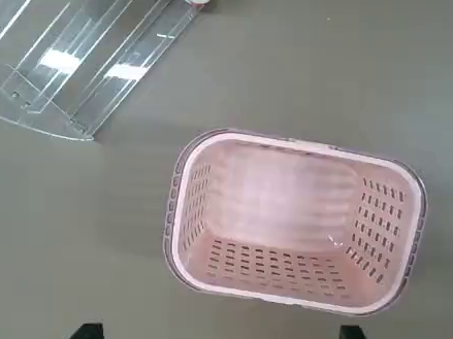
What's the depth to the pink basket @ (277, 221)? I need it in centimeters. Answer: 64.4 cm
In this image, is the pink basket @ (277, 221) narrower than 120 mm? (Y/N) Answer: N
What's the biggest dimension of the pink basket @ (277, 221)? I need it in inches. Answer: 11.6 in
